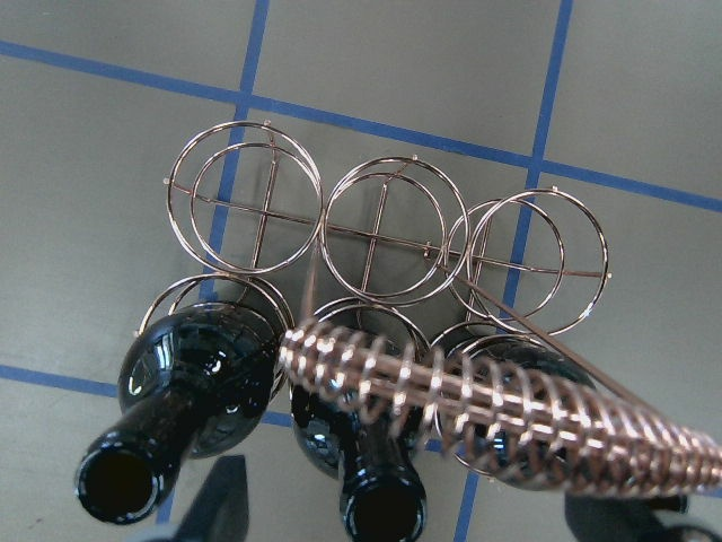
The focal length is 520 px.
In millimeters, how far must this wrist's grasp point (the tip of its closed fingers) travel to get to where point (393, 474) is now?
8

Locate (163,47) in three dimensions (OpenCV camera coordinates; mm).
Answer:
(-156, -168, 397)

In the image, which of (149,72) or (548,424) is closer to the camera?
(548,424)

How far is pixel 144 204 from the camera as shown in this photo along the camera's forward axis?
400 millimetres

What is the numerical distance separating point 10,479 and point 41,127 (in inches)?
10.68

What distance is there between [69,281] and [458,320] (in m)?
0.304

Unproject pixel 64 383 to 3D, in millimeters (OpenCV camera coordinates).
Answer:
(-233, 89, 400)

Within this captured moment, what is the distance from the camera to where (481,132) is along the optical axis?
421 millimetres

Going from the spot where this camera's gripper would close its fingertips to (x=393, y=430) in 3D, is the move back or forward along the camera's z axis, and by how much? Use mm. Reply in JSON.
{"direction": "forward", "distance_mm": 30}

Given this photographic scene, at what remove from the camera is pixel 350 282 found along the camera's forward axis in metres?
0.414

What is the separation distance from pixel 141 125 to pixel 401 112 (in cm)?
20.1

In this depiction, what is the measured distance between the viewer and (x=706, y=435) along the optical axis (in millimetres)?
445

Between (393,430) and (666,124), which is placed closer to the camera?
(393,430)

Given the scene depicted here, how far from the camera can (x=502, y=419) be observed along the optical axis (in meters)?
0.094

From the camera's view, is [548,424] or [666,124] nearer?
[548,424]

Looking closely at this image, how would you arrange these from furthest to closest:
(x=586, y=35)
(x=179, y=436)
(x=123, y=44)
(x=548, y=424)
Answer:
(x=586, y=35) → (x=123, y=44) → (x=179, y=436) → (x=548, y=424)

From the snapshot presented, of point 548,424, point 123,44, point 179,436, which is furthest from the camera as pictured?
point 123,44

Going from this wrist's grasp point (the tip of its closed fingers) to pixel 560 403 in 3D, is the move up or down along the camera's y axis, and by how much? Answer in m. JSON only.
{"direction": "up", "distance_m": 0.035}

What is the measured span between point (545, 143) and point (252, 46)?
0.246m

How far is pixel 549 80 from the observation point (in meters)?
0.424

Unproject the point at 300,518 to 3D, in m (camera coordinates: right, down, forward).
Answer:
(-0.054, 0.202, 0.418)

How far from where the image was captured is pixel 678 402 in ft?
1.451

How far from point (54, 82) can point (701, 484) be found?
1.498ft

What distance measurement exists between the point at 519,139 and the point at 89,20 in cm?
34.5

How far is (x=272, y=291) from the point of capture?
407mm

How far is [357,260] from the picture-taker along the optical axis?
1.358ft

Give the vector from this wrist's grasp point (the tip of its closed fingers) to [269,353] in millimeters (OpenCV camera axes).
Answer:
(-62, -15, 109)
